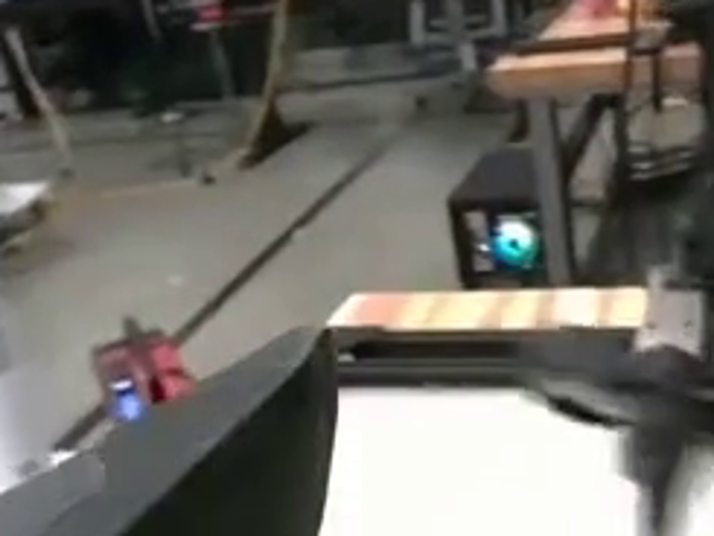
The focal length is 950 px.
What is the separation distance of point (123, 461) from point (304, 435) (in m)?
0.023

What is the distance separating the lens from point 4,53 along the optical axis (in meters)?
5.234

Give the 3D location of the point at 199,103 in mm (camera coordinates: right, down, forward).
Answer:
(-794, -860, 5043)

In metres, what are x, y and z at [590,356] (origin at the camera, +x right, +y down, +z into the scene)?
(0.084, 0.032, 0.334)

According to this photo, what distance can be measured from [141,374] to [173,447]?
1.979 meters

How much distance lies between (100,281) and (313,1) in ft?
5.821

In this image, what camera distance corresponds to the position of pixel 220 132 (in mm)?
5197

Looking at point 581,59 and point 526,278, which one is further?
point 526,278

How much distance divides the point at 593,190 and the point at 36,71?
3.519 meters

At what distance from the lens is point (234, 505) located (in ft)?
0.265

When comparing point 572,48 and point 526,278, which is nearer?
point 572,48

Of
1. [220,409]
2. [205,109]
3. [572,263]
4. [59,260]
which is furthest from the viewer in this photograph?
[205,109]

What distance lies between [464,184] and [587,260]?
39.6 centimetres

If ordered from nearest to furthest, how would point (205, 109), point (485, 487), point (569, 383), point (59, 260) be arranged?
point (569, 383)
point (485, 487)
point (59, 260)
point (205, 109)

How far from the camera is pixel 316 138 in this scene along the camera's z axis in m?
5.162

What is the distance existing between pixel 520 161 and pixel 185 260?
1607mm

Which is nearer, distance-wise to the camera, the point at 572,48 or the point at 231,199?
the point at 572,48

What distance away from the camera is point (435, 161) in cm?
440.5

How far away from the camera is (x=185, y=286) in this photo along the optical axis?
11.653 ft

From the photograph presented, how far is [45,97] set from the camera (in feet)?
17.154

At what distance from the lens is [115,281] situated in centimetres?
375.2

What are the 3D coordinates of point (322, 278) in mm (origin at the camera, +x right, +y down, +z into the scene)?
(-109, 32, 3387)

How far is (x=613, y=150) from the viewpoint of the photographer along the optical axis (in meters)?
2.808
